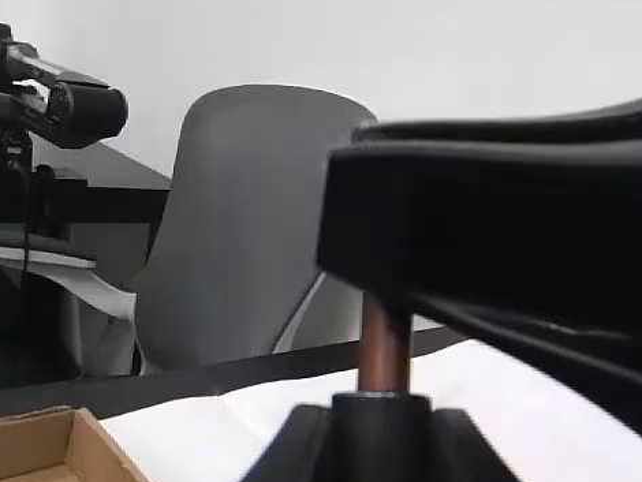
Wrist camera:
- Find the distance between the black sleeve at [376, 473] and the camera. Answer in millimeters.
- roughly 106 millimeters
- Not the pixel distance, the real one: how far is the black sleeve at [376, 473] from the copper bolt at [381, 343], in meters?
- roughly 0.022 meters
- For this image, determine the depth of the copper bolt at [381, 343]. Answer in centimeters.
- roughly 11.6 centimeters
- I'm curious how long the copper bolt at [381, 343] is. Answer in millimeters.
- roughly 14 millimeters
